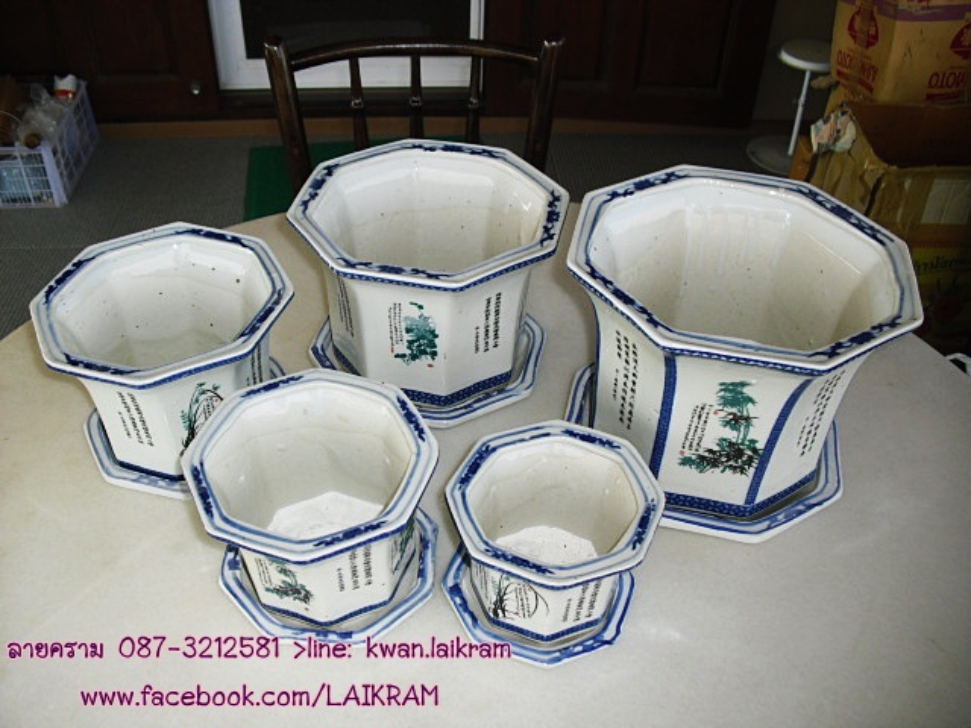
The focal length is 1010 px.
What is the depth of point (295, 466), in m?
0.768
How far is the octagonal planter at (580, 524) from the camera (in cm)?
85.7
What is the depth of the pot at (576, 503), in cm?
85.7
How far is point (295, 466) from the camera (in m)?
0.768
